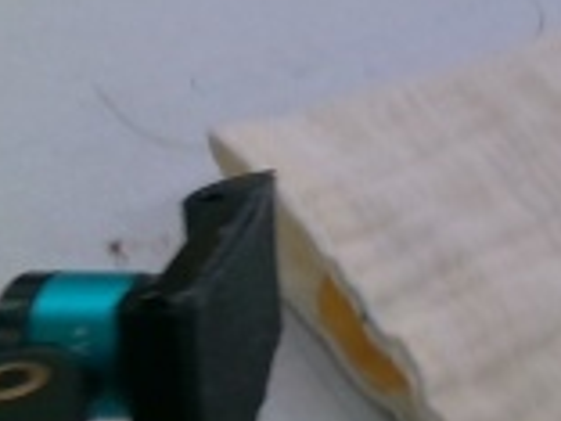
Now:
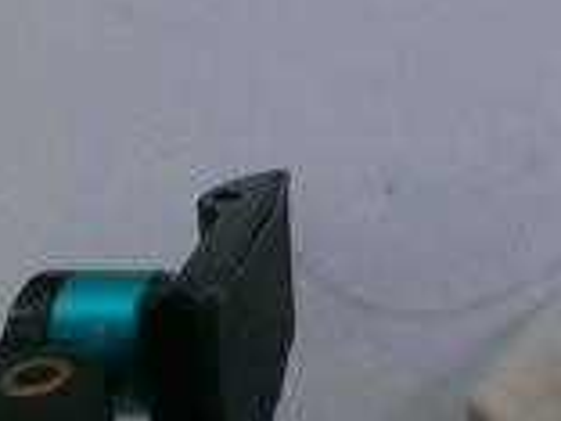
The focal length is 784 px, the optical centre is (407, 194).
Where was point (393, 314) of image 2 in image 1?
[189, 150]
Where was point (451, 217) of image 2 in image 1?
[238, 100]
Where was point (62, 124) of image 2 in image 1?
out of view
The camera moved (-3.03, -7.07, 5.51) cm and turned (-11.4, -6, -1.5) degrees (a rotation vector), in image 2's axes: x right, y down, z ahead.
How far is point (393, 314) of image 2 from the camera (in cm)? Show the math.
In image 1: (189, 150)
Lens distortion: small
With the camera's turn undone = (189, 150) rotated by (11.4, 6, 1.5) degrees = (273, -12)
Shift in y = -12 − 314 = -326 px
Pixels from centre = -12 − 194 = -206 px
Depth = (focal length × move down − pixels from centre × move ahead) ÷ shift = (784 × (-7.07) − (-206) × 5.51) ÷ (-326) = (-5542.88 − (-1135.06)) ÷ (-326) = -4407.82 ÷ (-326) = 13.5 cm
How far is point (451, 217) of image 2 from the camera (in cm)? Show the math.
In image 1: (238, 100)
Lens distortion: small
With the camera's turn undone = (238, 100) rotated by (11.4, 6, 1.5) degrees = (322, -65)
Shift in y = -65 − 217 = -282 px
Pixels from centre = -65 − 194 = -259 px
Depth = (focal length × move down − pixels from centre × move ahead) ÷ shift = (784 × (-7.07) − (-259) × 5.51) ÷ (-282) = (-5542.88 − (-1427.09)) ÷ (-282) = -4115.79 ÷ (-282) = 14.6 cm
